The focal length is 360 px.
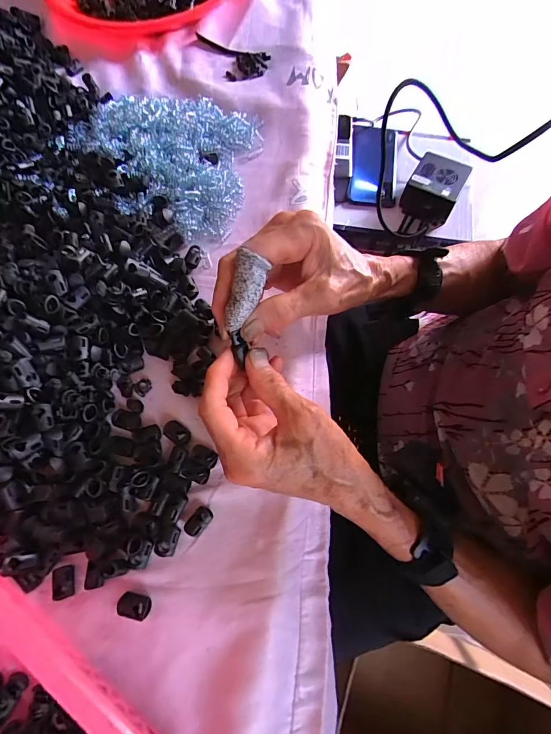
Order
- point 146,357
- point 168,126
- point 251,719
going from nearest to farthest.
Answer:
point 251,719
point 146,357
point 168,126

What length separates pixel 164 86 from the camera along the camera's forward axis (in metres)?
0.428

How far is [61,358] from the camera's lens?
27.5 centimetres

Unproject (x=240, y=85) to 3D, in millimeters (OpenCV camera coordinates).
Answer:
(-41, -330, 423)

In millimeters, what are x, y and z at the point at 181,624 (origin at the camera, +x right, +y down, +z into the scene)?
(-63, 172, 240)

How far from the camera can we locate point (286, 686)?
23.2 centimetres

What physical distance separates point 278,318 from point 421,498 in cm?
18.0

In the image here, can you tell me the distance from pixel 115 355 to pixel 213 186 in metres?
0.192

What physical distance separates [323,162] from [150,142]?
18.3 cm

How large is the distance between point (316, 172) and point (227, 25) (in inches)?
10.85

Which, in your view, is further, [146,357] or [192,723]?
[146,357]

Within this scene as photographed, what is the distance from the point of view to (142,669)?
23.4 centimetres

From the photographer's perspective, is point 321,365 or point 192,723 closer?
point 192,723

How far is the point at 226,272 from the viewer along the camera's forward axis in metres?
0.237

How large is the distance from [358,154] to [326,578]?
591 millimetres

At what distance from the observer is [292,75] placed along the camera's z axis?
0.420 metres

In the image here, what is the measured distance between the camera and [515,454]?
0.291 metres

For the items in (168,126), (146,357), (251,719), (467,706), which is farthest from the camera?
(467,706)

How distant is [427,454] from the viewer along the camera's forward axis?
0.291 meters

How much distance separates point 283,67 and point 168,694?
600 mm

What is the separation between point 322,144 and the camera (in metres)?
0.404

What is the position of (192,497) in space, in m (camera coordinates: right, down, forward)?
(-0.061, 0.096, 0.265)

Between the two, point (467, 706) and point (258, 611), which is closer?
point (258, 611)
